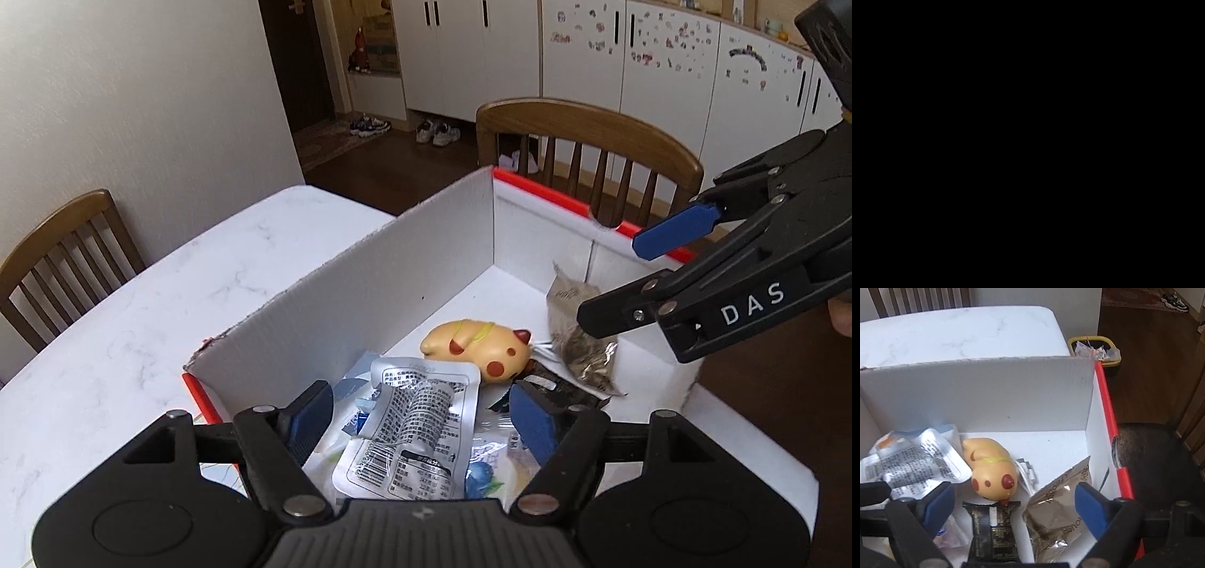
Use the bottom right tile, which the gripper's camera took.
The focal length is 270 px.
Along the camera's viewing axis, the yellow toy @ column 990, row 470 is 24.9 cm out.
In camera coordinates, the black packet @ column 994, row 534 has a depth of 22.9 cm.
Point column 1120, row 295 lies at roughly 226.3 cm from the camera.
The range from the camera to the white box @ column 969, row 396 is 29.6 cm.
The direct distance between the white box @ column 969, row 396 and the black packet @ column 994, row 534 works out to 14.9 cm.
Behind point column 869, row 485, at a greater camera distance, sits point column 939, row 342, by 33.4 cm.
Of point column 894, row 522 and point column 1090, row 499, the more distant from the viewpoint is point column 1090, row 499.
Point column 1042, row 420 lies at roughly 32.5 cm from the camera.
